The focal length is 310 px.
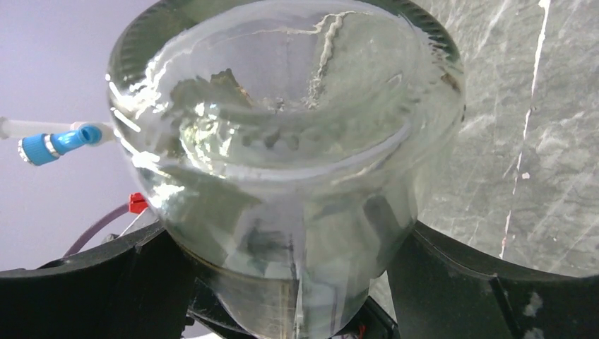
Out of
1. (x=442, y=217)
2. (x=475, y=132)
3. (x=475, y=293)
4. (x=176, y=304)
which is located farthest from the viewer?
(x=442, y=217)

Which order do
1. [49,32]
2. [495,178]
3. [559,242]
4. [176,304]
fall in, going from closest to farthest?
[176,304], [559,242], [495,178], [49,32]

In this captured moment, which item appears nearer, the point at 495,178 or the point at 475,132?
the point at 495,178

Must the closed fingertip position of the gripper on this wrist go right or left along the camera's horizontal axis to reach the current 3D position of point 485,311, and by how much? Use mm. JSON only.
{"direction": "right", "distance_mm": 40}

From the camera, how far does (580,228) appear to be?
0.25 metres

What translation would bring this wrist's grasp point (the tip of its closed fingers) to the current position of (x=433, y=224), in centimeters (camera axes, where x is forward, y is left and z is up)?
(24.9, -17.3, -5.5)

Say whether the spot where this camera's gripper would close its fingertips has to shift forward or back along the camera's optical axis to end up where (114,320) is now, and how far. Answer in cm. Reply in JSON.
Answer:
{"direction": "back", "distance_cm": 7.5}

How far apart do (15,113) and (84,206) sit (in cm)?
20.7

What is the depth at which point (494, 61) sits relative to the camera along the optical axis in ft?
1.06

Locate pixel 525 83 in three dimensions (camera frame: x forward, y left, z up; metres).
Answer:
(0.293, -0.213, 0.082)

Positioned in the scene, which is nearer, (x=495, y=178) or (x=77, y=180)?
(x=495, y=178)

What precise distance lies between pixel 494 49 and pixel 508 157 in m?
0.12

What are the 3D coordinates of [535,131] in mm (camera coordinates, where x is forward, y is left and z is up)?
(282, -215, 34)

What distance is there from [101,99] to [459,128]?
2.111 feet

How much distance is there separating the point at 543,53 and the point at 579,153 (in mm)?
98

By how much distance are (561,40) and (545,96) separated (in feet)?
0.16

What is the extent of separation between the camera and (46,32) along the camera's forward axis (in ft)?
1.84

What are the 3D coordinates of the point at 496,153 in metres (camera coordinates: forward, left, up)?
(0.319, -0.200, 0.015)

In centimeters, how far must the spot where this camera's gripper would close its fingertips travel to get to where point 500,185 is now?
26.4

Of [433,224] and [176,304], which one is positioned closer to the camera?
[176,304]

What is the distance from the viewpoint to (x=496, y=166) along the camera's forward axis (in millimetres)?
319

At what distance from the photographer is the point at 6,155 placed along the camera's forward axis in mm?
574

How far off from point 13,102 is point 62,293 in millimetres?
704

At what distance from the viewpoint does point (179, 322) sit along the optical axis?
11.1cm

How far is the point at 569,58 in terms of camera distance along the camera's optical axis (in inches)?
10.19

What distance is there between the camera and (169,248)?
102 millimetres

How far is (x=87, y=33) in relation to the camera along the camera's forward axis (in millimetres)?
585
